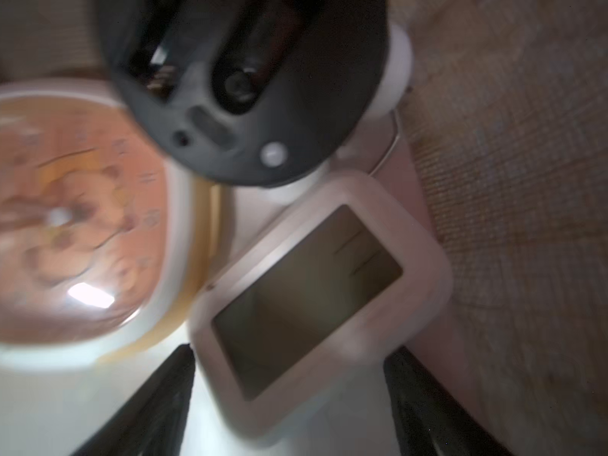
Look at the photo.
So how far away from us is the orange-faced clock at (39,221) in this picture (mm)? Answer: 82mm
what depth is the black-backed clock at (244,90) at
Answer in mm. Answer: 63mm
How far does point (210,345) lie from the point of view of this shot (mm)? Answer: 88mm
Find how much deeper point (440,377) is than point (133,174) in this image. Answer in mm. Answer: 36mm
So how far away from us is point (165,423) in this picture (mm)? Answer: 79mm
